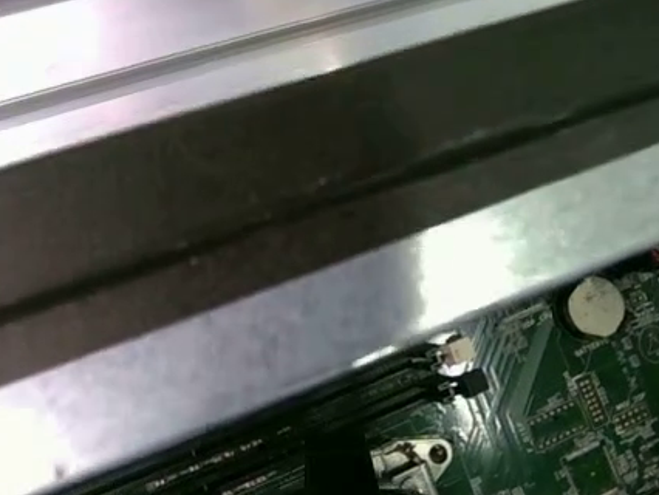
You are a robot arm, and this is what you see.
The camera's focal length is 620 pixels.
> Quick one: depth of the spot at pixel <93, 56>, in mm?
205mm
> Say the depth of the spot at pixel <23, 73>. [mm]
199mm
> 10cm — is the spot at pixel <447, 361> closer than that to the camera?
No
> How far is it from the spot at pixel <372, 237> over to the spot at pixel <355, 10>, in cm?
20.8cm
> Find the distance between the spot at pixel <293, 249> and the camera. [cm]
3.8cm
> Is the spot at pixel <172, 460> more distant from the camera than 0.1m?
Yes
